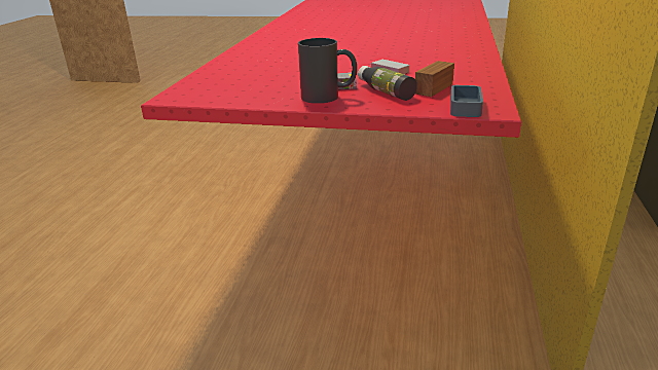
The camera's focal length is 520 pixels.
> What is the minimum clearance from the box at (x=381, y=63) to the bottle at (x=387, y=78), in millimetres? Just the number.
72
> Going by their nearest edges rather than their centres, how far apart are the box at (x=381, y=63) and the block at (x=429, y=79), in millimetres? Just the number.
83
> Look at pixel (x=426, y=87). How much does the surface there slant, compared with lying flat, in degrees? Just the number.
90
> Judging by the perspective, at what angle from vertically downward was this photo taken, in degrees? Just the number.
62
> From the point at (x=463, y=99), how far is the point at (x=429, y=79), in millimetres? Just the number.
73
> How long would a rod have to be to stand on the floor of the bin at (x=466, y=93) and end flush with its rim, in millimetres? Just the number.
21
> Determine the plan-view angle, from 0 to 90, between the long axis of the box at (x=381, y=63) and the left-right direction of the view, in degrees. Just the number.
46
